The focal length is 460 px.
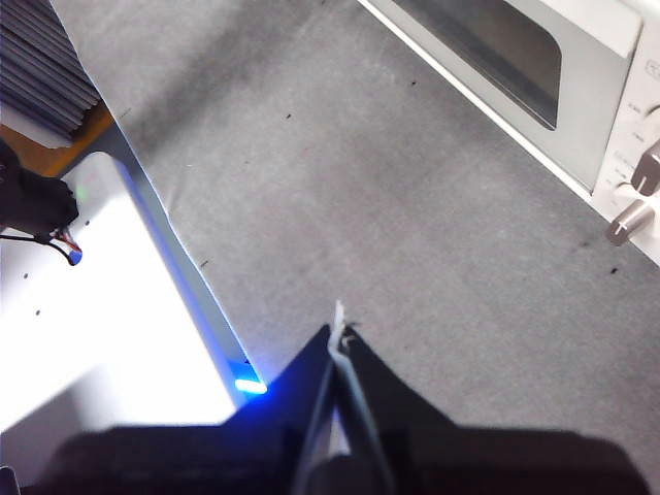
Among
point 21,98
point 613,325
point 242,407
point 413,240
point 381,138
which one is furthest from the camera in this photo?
point 21,98

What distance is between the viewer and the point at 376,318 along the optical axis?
359 millimetres

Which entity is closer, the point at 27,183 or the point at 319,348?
the point at 319,348

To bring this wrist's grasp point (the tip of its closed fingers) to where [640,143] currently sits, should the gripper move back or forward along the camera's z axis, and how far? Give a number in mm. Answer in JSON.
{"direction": "forward", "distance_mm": 65}

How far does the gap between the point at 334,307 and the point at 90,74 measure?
43.8cm

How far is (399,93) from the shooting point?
408 millimetres

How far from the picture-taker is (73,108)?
57.51 inches

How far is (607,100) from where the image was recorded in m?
0.20

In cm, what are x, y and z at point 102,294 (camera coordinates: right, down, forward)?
(-23.1, 4.8, 45.9)

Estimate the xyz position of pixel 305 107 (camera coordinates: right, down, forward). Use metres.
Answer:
(-0.031, -0.131, 0.440)

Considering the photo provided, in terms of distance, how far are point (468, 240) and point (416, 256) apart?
4.1cm

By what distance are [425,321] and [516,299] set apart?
65 mm

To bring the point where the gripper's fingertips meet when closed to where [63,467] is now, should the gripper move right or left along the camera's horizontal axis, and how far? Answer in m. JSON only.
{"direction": "left", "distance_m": 0.031}

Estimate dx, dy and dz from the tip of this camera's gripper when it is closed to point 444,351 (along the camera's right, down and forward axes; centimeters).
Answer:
(7.7, 5.0, 20.1)

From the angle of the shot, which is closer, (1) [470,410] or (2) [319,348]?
(2) [319,348]

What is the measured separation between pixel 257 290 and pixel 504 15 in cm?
27.6

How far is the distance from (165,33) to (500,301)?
0.47 meters

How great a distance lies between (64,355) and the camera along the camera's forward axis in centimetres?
45.6

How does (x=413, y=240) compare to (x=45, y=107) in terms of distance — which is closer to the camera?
(x=413, y=240)

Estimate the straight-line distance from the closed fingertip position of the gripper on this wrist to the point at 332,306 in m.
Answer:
0.24

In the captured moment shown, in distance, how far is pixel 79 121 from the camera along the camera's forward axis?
149.3 cm

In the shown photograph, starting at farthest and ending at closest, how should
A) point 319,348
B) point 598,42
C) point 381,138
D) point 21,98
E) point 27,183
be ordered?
1. point 21,98
2. point 27,183
3. point 381,138
4. point 598,42
5. point 319,348

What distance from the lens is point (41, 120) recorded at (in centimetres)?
140.5

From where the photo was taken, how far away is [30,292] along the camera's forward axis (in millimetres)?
495

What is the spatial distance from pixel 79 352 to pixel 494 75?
43.4 cm

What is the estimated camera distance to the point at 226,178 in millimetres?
448

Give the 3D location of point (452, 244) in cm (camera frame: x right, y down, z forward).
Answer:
(8.7, -0.1, 35.4)
